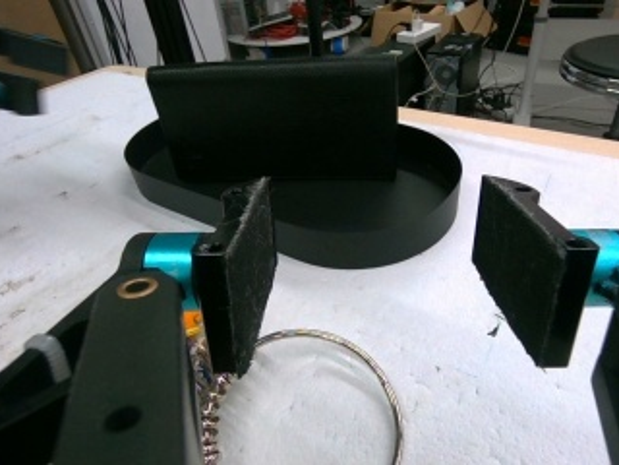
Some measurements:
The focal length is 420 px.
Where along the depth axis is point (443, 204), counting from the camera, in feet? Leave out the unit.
0.8

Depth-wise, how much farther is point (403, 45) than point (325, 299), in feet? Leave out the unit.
4.5

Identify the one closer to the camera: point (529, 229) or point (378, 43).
point (529, 229)

